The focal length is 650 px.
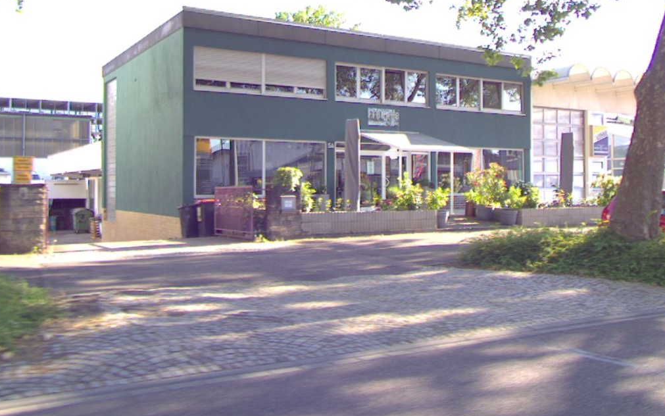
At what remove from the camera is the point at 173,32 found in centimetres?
2021

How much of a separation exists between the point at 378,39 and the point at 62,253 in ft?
49.6

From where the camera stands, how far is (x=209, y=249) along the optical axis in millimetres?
13226

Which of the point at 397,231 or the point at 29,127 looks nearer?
the point at 397,231

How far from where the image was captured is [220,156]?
1151 inches

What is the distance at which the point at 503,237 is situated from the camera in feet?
40.7

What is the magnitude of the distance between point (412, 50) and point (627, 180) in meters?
14.2

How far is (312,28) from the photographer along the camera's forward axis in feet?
72.8

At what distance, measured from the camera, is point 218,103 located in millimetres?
20517

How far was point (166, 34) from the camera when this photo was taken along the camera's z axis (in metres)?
20.8

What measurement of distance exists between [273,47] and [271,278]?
13369 mm

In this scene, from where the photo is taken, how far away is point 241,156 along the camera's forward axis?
1180 inches

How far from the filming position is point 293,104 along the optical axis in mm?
21988

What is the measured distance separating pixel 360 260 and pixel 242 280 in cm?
279

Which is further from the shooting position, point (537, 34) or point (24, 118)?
point (24, 118)

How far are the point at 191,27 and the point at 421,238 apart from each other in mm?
10023

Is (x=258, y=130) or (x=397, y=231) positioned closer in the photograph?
(x=397, y=231)

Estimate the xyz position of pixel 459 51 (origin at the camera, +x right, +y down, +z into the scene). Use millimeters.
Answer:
(5084, -6059, 26006)

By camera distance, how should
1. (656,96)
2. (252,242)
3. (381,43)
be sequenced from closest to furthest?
(656,96)
(252,242)
(381,43)

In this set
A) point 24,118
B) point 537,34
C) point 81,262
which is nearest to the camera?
point 81,262

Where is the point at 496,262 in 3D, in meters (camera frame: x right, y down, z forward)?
(2.89, 0.92, 11.66)

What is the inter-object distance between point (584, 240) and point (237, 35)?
43.3ft

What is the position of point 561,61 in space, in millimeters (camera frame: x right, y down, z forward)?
(9479, -5850, 27071)
